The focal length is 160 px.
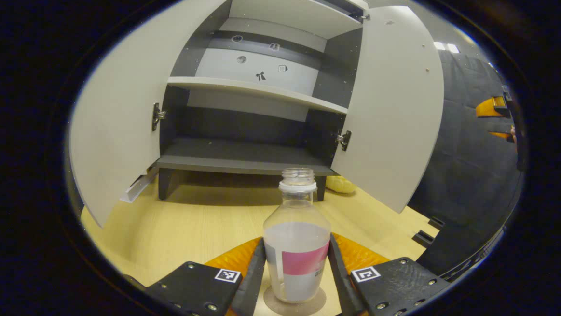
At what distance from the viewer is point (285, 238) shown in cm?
11.3

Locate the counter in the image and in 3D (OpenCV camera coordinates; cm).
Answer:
[195, 224], at (-20.4, 17.7, 29.3)

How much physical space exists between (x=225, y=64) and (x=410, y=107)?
1.894 feet

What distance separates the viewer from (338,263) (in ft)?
0.293

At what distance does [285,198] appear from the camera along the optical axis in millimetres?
132

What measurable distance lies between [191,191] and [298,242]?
0.412 metres

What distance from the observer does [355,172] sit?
33.6 cm

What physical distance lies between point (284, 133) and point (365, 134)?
14.13 inches

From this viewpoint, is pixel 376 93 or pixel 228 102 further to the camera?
pixel 228 102

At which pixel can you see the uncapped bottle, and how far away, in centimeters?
(296, 239), 11.1 centimeters

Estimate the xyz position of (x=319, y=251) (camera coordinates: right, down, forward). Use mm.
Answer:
(33, 95, 111)

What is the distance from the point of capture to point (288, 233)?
0.114 metres

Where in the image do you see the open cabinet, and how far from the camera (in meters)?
(245, 155), 0.421 meters

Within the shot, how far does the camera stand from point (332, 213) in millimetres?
411

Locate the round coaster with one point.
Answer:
(295, 305)

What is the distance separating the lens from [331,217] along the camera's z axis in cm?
39.0

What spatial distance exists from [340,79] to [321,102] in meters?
0.153

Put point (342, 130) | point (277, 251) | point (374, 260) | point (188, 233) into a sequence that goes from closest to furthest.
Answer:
point (374, 260) < point (277, 251) < point (188, 233) < point (342, 130)

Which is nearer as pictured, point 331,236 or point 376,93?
point 331,236

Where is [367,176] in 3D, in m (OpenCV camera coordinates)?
(0.192, 0.045, 0.301)

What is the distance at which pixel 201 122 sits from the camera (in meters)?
0.494
